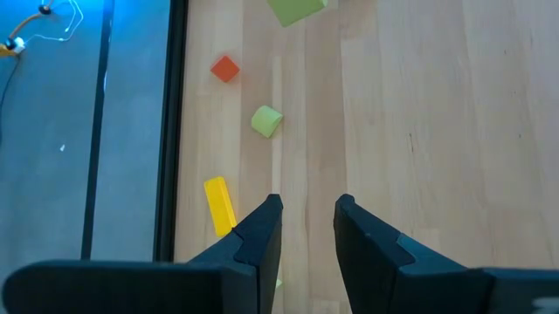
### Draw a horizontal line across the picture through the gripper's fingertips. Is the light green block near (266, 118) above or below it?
above

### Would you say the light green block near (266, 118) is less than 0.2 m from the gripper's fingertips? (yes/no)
no

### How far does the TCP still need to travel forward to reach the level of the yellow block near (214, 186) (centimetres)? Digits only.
24.8

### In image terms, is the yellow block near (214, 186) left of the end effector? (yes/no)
yes

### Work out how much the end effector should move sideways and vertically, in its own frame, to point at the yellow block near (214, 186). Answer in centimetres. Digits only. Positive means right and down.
-10.1, 10.7

